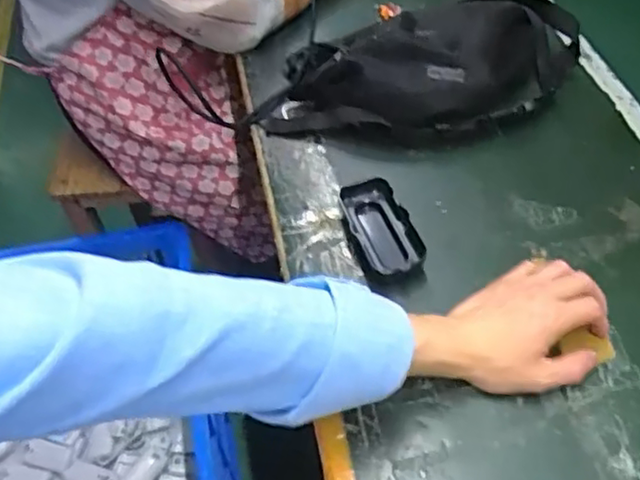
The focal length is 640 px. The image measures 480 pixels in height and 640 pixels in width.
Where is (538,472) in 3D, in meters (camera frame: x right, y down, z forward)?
(0.160, 0.169, 0.449)

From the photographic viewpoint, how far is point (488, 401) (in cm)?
49.1

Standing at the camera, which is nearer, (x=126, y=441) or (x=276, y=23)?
(x=276, y=23)

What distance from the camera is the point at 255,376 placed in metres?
0.38

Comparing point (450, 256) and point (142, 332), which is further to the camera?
point (450, 256)

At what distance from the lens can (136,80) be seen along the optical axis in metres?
0.81

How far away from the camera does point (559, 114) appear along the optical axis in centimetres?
66.6

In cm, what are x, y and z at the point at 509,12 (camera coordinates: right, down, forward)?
(21.0, -25.2, 68.3)

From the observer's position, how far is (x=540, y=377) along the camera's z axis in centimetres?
46.9

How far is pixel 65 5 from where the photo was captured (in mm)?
756

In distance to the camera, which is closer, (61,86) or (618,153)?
(618,153)

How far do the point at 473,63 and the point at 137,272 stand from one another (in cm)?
45.9

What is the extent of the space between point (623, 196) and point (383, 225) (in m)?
0.25

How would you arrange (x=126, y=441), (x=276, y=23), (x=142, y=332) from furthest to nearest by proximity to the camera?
(x=126, y=441), (x=276, y=23), (x=142, y=332)

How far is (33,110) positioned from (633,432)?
1807mm

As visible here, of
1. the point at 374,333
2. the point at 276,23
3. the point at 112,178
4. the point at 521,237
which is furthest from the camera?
the point at 112,178

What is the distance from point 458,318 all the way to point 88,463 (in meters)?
0.83

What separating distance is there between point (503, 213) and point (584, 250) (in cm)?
8.3

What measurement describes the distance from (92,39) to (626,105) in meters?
0.64

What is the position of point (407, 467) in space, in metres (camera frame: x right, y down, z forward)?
(0.065, 0.166, 0.462)

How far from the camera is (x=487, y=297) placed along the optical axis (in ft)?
1.63

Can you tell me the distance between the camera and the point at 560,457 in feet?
1.49

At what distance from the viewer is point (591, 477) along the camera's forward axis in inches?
17.30
